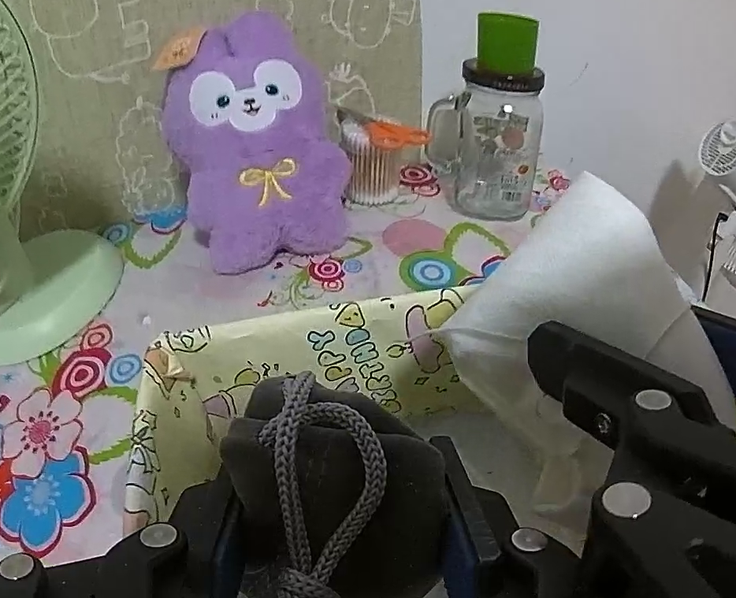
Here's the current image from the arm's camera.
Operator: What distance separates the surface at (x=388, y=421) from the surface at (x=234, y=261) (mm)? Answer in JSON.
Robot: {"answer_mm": 305}
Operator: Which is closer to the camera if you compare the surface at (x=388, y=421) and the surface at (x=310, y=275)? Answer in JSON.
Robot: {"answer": "surface at (x=388, y=421)"}
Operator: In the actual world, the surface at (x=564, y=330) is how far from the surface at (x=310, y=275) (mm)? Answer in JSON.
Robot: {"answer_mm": 292}
